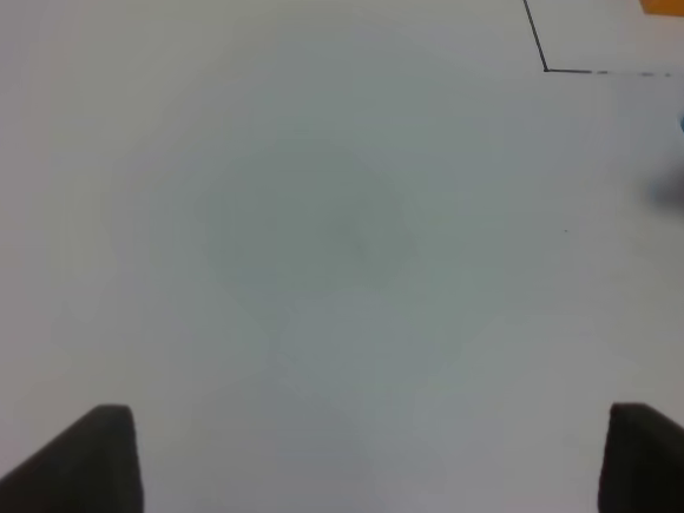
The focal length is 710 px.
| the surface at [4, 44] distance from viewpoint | 0.48 metres. |
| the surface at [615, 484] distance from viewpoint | 0.12 metres. |
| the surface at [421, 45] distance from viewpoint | 0.51 metres. |
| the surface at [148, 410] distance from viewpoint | 0.35 metres. |
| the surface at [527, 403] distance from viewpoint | 0.37 metres. |
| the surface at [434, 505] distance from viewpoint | 0.34 metres. |
